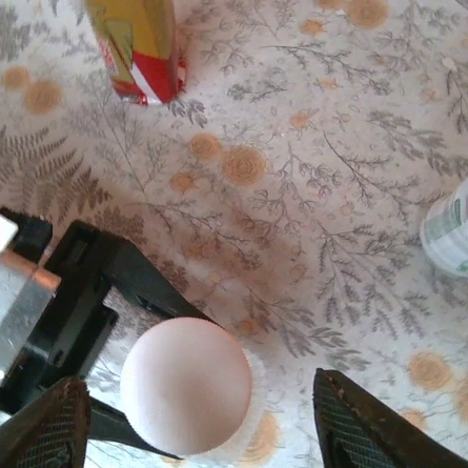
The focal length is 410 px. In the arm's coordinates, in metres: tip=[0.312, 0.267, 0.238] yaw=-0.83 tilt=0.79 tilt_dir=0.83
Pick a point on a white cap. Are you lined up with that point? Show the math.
White cap: pixel (187, 384)
Where the gripper would land, going straight down: (209, 393)
Error right in the picture ≈ -0.007 m
Error up in the picture ≈ 0.003 m
Picture right, in the arm's axes = (cos(yaw), sin(yaw)) = (cos(-0.83), sin(-0.83)) = (0.675, -0.738)
Picture up, in the arm's axes = (-sin(yaw), cos(yaw)) = (0.738, 0.675)
Move = error right × picture right + error up × picture up = -0.007 × (0.675, -0.738) + 0.003 × (0.738, 0.675) = (-0.003, 0.007) m
Target = tip + move = (0.312, 0.267) + (-0.003, 0.007) = (0.309, 0.274) m
Distance to move = √((-0.003)² + 0.007²) = 0.008 m
Lined up (within 0.02 m)? 0.008 < 0.02, so yes
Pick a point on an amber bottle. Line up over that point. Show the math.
Amber bottle: pixel (140, 47)
Where the gripper would land, going straight down: (209, 393)
Error right in the picture ≈ -0.057 m
Error up in the picture ≈ 0.254 m
Picture right, in the arm's axes = (cos(yaw), sin(yaw)) = (cos(-0.83), sin(-0.83)) = (0.675, -0.738)
Picture up, in the arm's axes = (-sin(yaw), cos(yaw)) = (0.738, 0.675)
Move = error right × picture right + error up × picture up = -0.057 × (0.675, -0.738) + 0.254 × (0.738, 0.675) = (0.149, 0.214) m
Target = tip + move = (0.312, 0.267) + (0.149, 0.214) = (0.461, 0.481) m
Distance to move = √(0.149² + 0.214²) = 0.261 m
Already lined up (within 0.02 m)? 0.261 ≥ 0.02, so no
